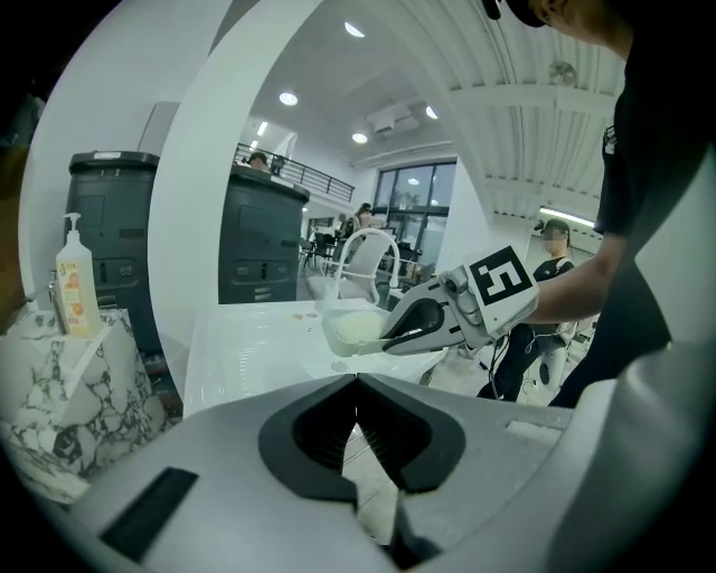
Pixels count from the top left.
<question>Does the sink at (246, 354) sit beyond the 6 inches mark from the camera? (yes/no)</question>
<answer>Yes</answer>
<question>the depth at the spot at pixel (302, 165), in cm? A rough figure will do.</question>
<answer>537 centimeters</answer>
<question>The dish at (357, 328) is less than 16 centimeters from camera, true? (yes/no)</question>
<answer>No</answer>
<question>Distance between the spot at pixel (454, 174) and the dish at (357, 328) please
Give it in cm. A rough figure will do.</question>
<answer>648 centimeters</answer>
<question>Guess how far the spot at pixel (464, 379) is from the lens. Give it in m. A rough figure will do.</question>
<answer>1.58 meters</answer>
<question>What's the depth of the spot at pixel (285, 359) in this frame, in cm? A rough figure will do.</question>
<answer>36 centimeters</answer>
